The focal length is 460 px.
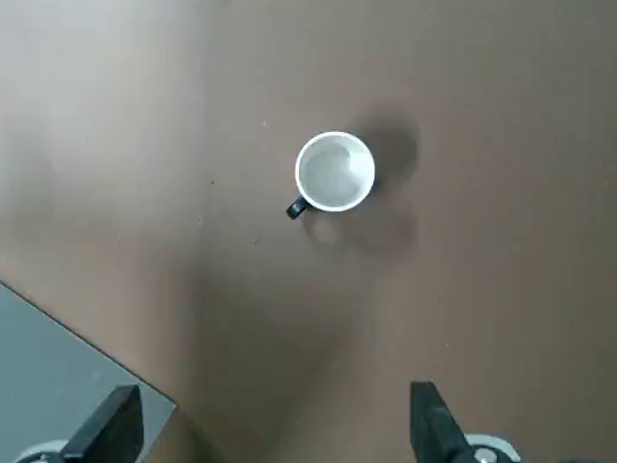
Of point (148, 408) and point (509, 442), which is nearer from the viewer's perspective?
point (148, 408)

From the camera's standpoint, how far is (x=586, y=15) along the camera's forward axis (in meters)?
0.615

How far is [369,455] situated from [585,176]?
49.2 centimetres

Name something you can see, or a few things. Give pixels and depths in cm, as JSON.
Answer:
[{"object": "mug", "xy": [334, 171], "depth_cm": 61.8}]

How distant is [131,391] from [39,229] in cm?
58.7

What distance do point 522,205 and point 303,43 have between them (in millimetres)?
374

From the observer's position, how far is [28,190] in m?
0.625

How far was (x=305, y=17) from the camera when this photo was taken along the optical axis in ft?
2.017

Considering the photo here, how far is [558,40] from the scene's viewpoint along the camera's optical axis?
0.617 metres

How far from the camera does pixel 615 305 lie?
0.634m

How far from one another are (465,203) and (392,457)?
37.1 cm

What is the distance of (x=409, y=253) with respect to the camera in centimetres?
63.0

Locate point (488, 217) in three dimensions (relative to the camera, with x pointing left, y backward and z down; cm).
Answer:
(-24.7, -62.8, -2.0)

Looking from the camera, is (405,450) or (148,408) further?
(405,450)

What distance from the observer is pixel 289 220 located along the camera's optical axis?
0.628 meters

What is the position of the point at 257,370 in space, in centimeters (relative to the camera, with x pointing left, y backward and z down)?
(7.2, -63.6, 19.4)

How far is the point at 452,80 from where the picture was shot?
0.619m
